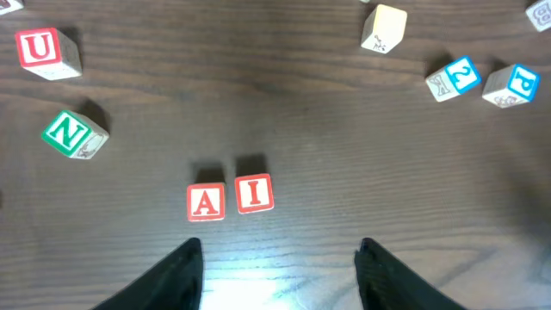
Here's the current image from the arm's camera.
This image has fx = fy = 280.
Prompt: Do you think the blue-faced cube at 454,80 is too wide for the gripper fingers if they open to 0.65 in? Format: JSON
Response: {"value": true}

Prompt: If the robot picked up the block at 48,51, would it need to carry it left or right to reach the blue-faced cube at 454,80? Format: JSON
Response: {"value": "right"}

